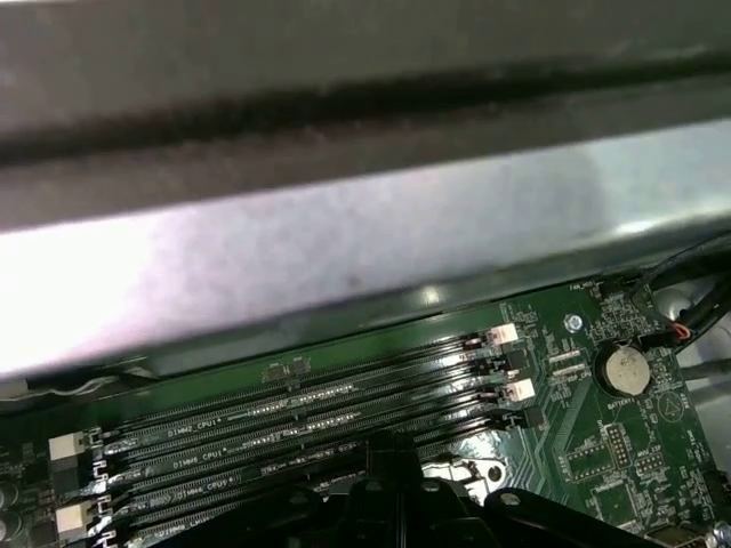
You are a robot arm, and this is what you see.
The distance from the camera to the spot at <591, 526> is 94mm.
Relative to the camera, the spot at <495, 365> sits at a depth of 168mm.
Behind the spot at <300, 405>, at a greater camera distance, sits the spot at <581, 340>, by 26mm.
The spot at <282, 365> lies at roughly 164mm from the camera.
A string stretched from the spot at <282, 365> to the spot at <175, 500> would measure 56mm.
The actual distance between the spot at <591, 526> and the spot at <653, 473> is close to 115mm.
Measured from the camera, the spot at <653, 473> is 181mm away.
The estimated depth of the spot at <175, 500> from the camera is 149mm.
